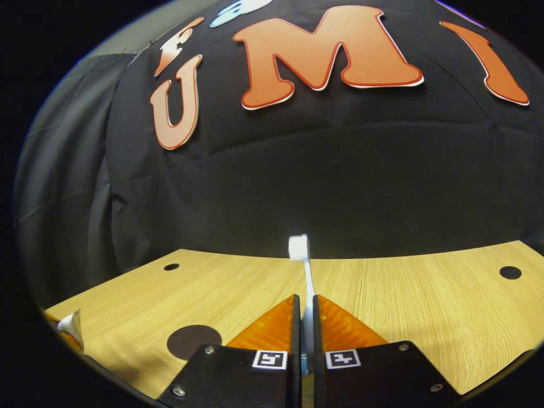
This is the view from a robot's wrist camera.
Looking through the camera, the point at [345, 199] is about 14 in away.
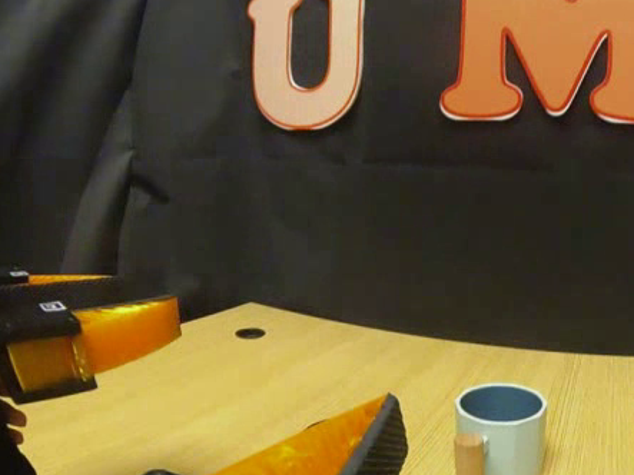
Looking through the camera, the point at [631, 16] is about 16 in away.
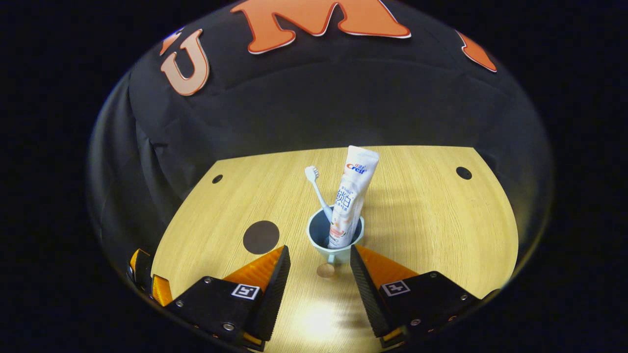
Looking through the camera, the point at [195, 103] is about 15 in away.
